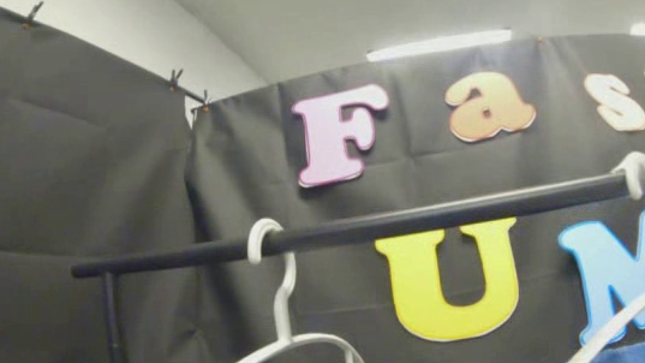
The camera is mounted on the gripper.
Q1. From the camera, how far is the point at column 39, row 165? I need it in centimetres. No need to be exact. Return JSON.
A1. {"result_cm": 71}

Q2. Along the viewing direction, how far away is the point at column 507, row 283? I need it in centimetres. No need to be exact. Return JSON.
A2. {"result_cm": 72}

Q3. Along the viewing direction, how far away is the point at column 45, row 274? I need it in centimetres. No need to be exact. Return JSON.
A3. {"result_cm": 63}

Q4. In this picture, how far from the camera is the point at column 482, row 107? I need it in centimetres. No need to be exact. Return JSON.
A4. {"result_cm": 95}

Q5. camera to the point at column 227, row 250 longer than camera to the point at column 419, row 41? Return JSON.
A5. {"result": false}

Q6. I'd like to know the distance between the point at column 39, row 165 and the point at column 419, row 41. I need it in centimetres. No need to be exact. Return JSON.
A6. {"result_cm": 256}

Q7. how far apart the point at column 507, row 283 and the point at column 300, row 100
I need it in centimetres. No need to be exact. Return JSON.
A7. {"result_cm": 83}

